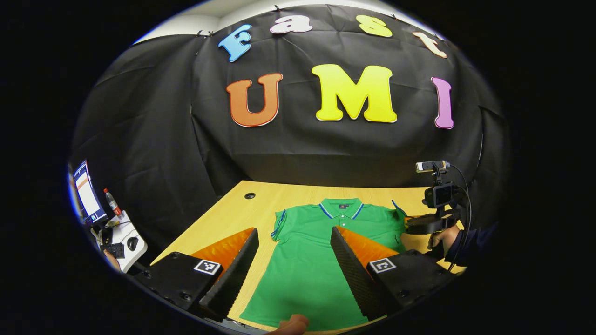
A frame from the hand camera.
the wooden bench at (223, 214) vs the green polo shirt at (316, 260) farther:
the wooden bench
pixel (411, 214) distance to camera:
41.6 cm
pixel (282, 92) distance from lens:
56.8 cm
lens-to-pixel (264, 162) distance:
72.1 cm
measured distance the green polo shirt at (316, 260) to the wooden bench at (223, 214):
41.2 cm
